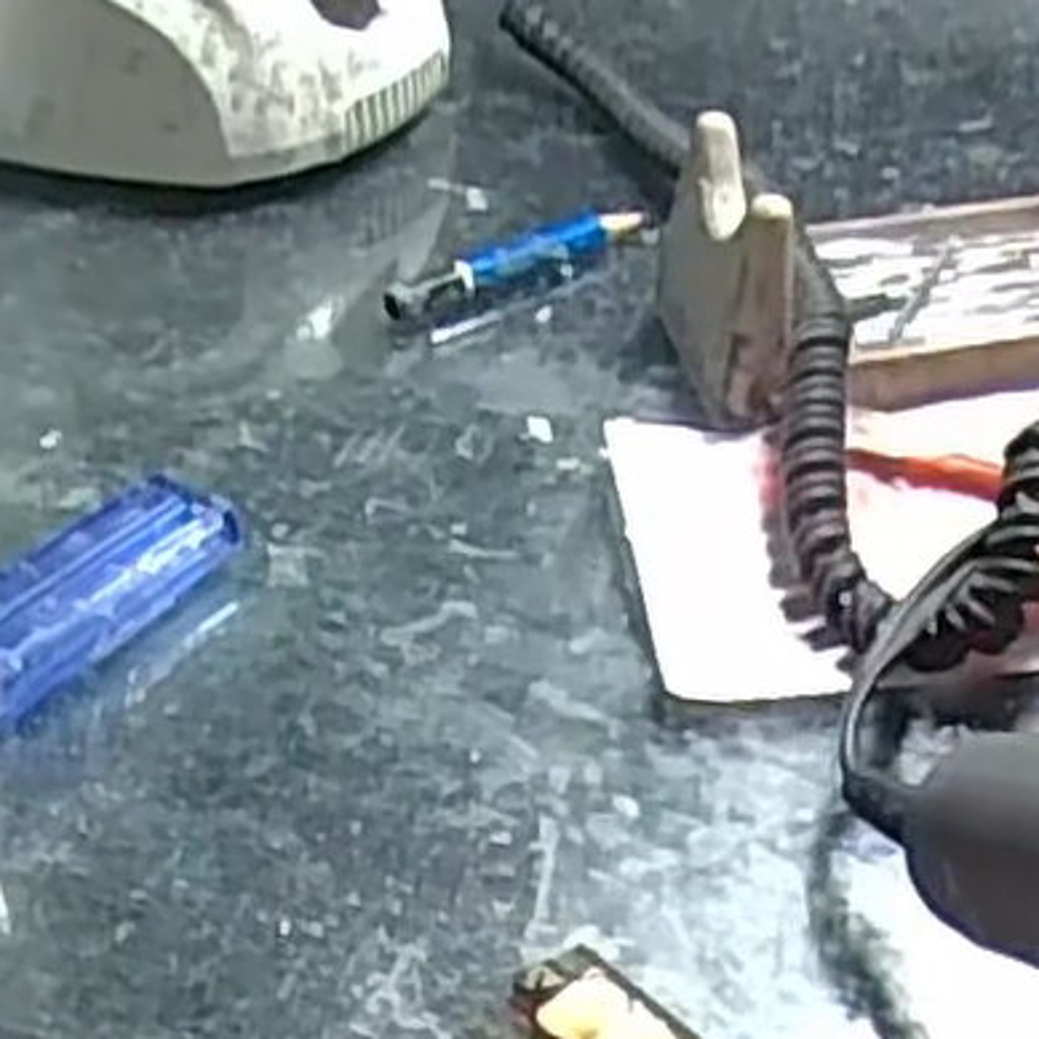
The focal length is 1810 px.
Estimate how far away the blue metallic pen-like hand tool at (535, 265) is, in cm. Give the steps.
Edges: (387, 314), (651, 219)
True span parallel to the image plane ≈ 6.3 cm
Apparent span = √((651 - 387)² + (314 - 219)²) = 281 px
Distance = focal length × true span / apparent span = 1810 × 6.3 / 281 = 40.6 cm
